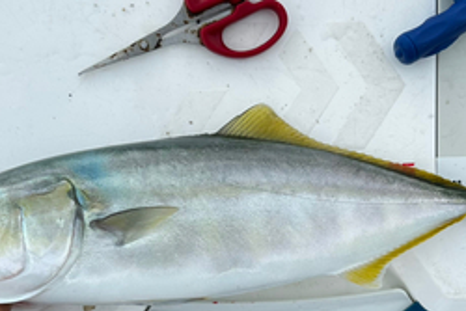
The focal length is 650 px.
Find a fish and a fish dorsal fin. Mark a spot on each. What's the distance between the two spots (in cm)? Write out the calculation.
Fish: pixel (207, 216), depth ≈ 30.2 cm
Fish dorsal fin: pixel (289, 135), depth ≈ 33.0 cm
Gap in the image plane ≈ 5.8 cm
Depth gap = 33.0 - 30.2 = 2.8 cm
Distance = sqrt(gap in the image plane^2 + depth gap^2) = sqrt(5.8^2 + 2.8^2) = 6.4 cm
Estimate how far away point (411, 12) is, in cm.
36.6
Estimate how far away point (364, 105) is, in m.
0.368
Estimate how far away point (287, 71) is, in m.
0.365
